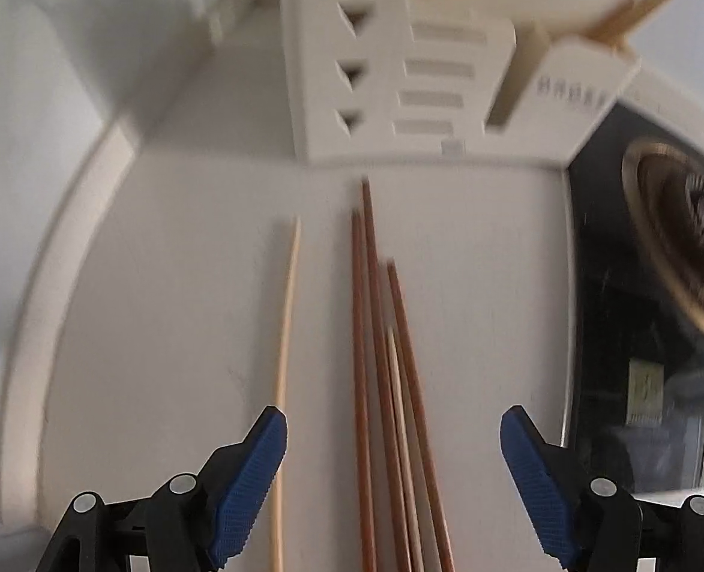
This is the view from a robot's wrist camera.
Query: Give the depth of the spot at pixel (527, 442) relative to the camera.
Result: 8.4 centimetres
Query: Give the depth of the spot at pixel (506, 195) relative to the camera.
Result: 24.7 centimetres
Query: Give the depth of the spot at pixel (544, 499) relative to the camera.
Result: 6.9 centimetres
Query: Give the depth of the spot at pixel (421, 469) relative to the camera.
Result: 17.6 centimetres
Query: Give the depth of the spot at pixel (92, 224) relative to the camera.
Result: 21.8 centimetres
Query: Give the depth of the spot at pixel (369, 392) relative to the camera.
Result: 19.3 centimetres
